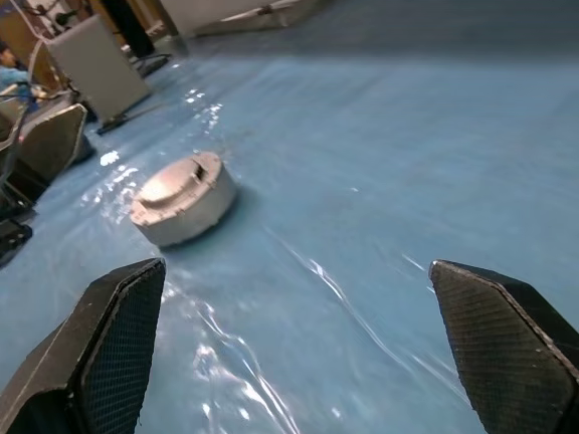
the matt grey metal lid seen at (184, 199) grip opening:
8.7 cm.
